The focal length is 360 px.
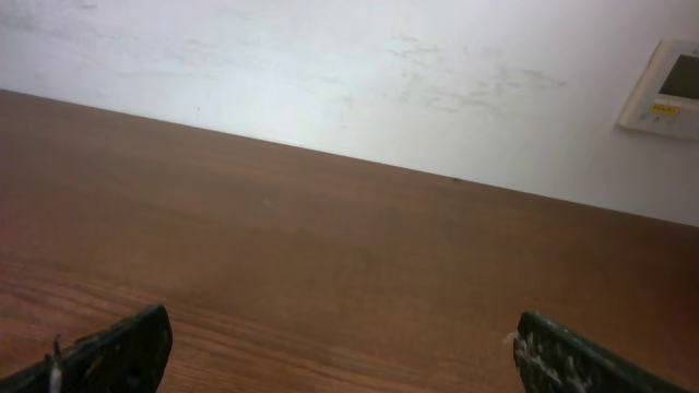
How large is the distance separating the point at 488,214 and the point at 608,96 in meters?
0.255

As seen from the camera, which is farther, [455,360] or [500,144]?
[500,144]

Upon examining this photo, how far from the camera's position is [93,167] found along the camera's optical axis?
47.7cm

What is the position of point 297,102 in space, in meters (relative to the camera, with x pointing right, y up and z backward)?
(-0.083, 0.159, -0.602)

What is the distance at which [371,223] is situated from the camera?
0.461 metres

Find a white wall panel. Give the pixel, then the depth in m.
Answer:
(664, 88), 0.507 m

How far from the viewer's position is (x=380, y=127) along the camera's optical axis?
0.601 meters

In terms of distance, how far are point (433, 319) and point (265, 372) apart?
0.520 feet

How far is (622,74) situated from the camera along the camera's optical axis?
1.686 feet

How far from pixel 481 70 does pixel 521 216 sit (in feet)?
0.760

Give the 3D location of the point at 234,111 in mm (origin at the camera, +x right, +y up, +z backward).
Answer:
(-198, 149, -626)

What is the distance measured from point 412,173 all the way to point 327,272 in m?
0.307

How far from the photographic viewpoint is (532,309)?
363 mm

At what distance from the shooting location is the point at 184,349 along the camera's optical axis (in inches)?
10.54

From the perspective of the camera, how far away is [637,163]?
568 mm

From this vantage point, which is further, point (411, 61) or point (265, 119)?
point (265, 119)

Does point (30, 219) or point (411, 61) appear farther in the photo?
point (411, 61)

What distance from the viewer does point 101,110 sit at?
0.652 meters
